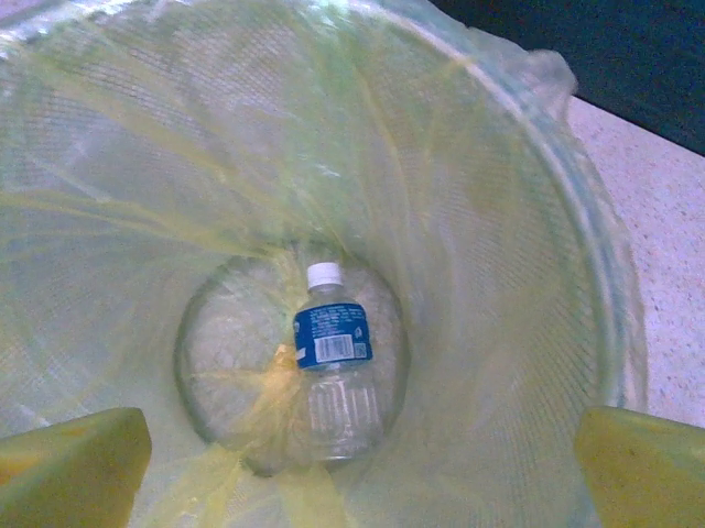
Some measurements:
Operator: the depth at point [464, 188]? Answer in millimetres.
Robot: 200 millimetres, roughly.
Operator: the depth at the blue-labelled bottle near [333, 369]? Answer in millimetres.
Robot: 341 millimetres, roughly.
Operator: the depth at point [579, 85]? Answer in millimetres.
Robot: 459 millimetres, roughly.
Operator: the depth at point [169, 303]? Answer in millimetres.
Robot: 358 millimetres, roughly.
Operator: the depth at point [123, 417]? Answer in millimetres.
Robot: 84 millimetres, roughly.
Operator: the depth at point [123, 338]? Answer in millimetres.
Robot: 300 millimetres, roughly.
